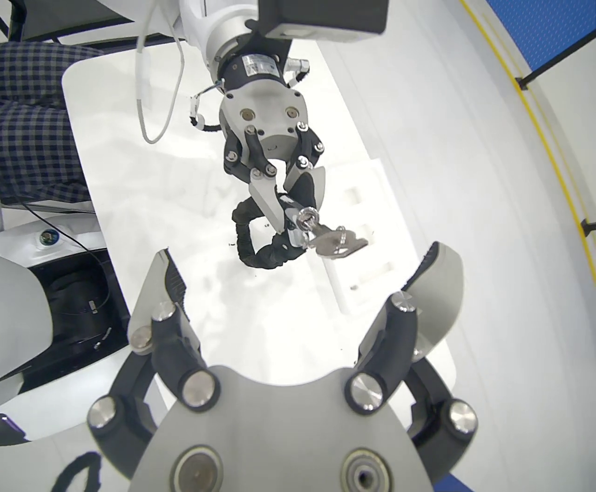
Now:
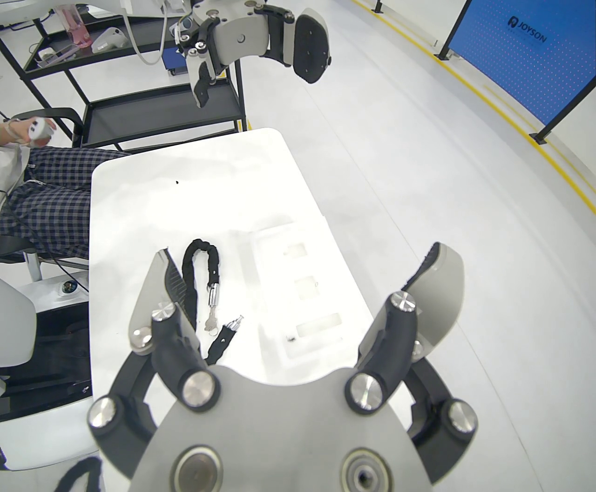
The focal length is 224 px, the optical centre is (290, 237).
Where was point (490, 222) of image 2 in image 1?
[470, 165]
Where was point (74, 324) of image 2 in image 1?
[60, 279]
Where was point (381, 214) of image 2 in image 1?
[378, 150]
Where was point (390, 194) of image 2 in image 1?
[388, 129]
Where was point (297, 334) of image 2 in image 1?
[359, 282]
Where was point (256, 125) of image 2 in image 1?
hidden
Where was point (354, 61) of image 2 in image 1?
out of view
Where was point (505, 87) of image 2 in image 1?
[504, 22]
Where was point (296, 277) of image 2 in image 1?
[353, 226]
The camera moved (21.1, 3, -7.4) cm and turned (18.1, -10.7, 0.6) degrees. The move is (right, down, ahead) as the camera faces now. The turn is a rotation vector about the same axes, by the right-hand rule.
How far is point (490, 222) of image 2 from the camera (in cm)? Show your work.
In image 1: (470, 165)
Lens distortion: too large to triangulate
Estimated depth ≈ 139.4 cm
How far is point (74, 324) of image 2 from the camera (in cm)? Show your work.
In image 1: (60, 279)
Lens distortion: too large to triangulate
Estimated depth ≈ 74.3 cm
